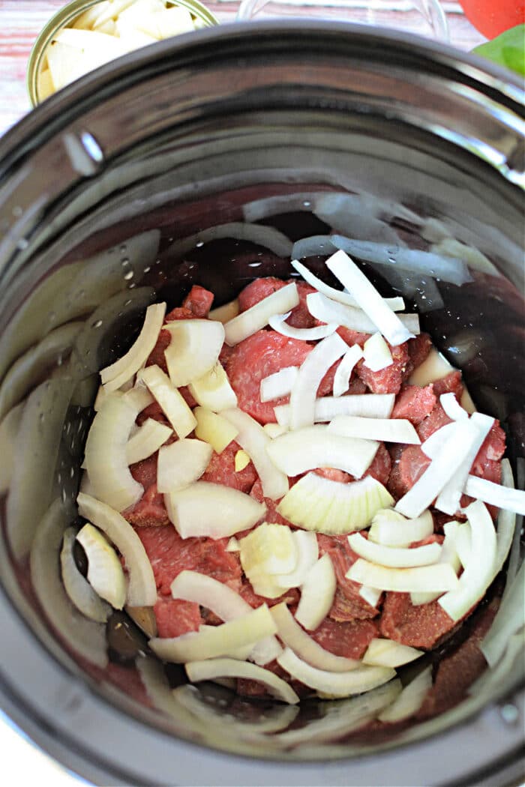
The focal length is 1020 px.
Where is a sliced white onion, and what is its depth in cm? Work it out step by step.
Location: (217, 638)
Edges: (157, 654), (274, 623)
Apparent span = sqrt((274 - 157)**2 + (654 - 623)**2) = 121 px
Real span ~ 6.0 cm
Depth = focal length * real span / apparent span = 1020 * 6.0 / 121 = 50.6 cm
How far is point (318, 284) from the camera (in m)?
0.568
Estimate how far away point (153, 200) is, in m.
0.491
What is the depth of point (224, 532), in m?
0.531
